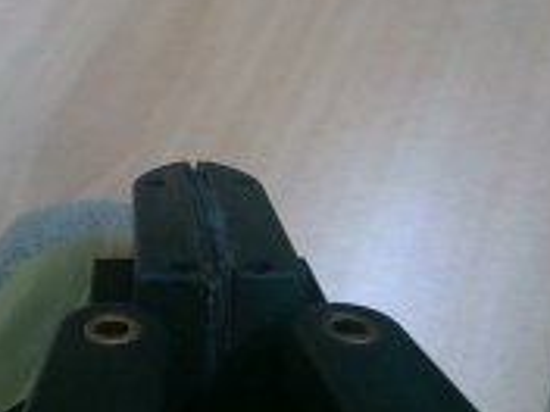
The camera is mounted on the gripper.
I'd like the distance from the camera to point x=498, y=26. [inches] 8.5 in
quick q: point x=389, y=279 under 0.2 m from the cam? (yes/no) yes
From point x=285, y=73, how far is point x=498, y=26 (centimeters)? 6.9 cm
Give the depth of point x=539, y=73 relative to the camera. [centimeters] 21.3 cm
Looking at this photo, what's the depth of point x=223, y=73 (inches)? 7.2 in
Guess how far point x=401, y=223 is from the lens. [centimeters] 18.1 cm
